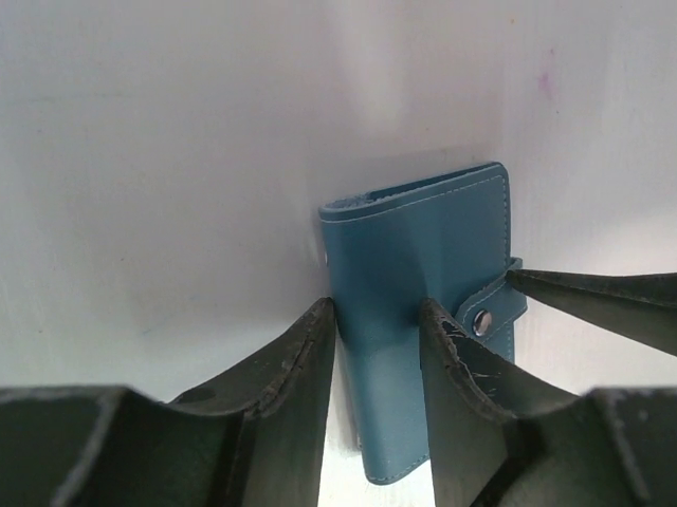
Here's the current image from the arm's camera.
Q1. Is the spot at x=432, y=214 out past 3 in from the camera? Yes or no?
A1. yes

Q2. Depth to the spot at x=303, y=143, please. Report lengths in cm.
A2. 13.7 cm

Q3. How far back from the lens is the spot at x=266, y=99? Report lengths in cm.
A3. 12.9 cm

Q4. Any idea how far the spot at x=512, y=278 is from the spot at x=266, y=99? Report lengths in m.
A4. 0.107 m

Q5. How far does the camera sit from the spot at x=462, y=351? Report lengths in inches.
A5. 3.8 in

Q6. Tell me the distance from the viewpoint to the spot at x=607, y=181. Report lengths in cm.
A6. 20.3 cm

